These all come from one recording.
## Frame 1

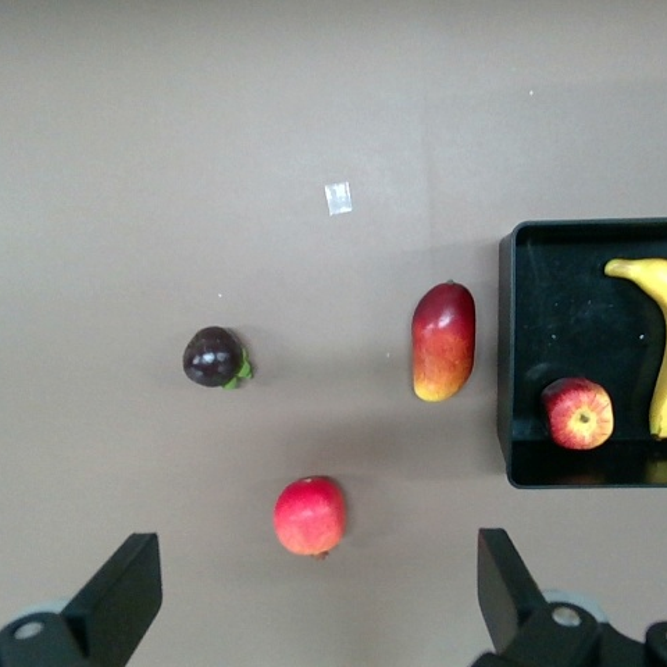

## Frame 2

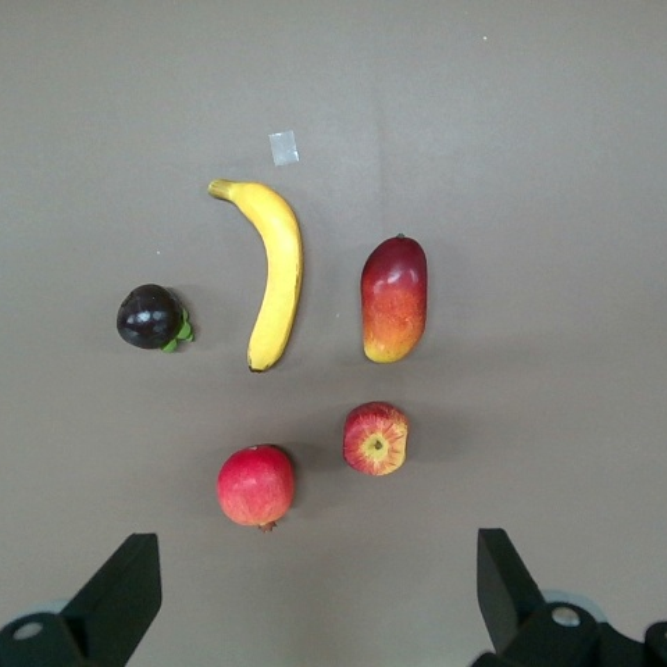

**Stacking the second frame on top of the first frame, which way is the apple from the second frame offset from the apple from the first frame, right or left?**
left

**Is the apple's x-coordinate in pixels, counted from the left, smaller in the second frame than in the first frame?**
yes

